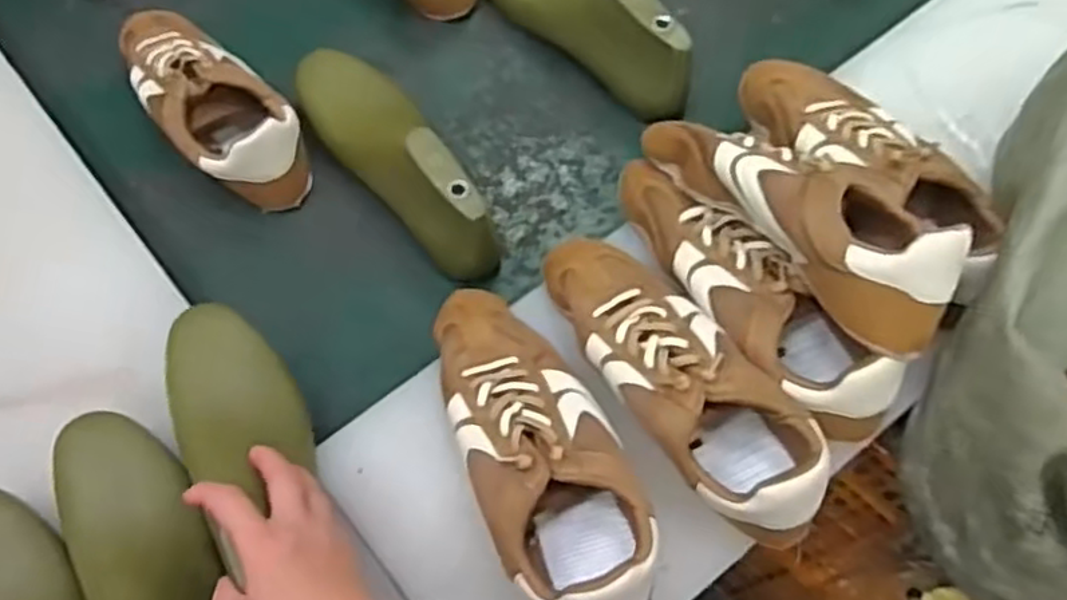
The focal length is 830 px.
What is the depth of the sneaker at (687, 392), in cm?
57.0
